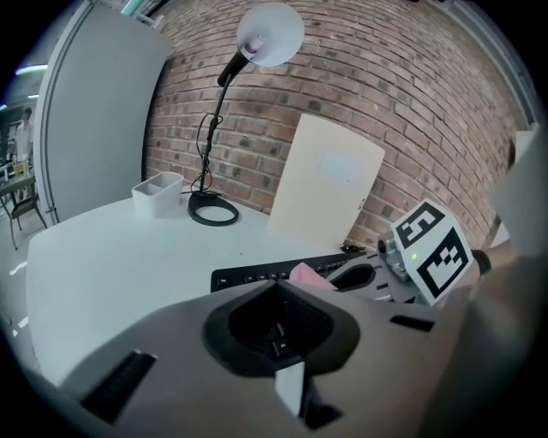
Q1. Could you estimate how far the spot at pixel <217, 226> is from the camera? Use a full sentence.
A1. Seen from the camera, the spot at pixel <217, 226> lies at a depth of 0.309 m.

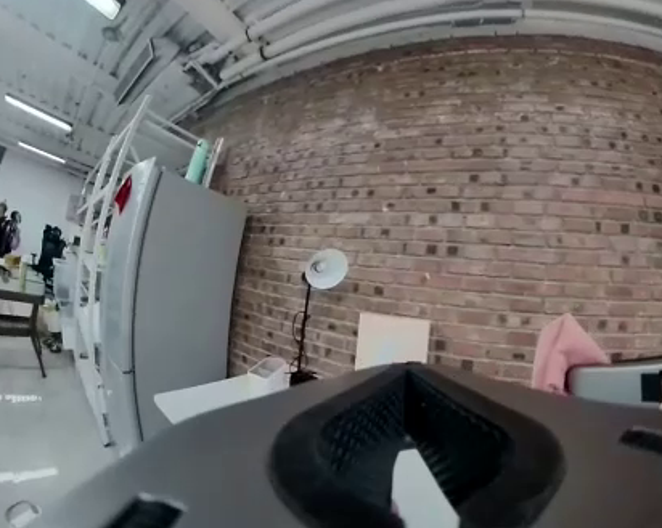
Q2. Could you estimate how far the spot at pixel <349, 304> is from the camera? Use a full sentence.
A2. Seen from the camera, the spot at pixel <349, 304> lies at a depth of 1.004 m.

